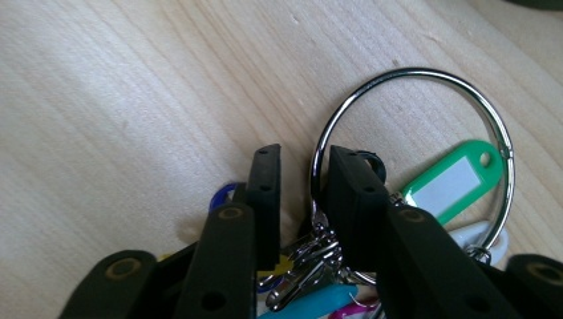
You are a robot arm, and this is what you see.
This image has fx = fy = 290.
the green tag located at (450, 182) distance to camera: 11.5 cm.
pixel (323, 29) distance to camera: 10.5 cm.
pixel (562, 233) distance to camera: 13.1 cm.
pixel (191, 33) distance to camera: 10.2 cm.
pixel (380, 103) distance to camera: 11.2 cm.
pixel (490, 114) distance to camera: 11.6 cm.
